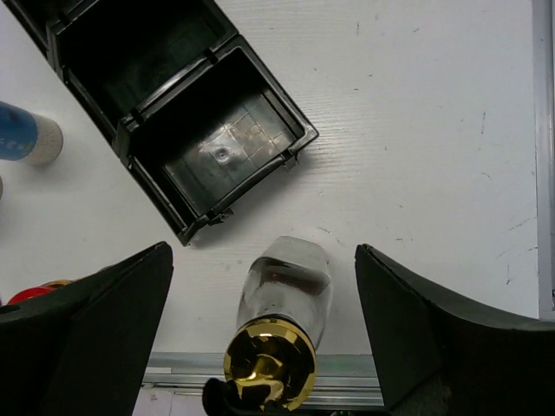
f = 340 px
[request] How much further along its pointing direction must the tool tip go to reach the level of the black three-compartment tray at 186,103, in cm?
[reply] 21.6 cm more.
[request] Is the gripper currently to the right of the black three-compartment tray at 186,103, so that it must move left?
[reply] Yes.
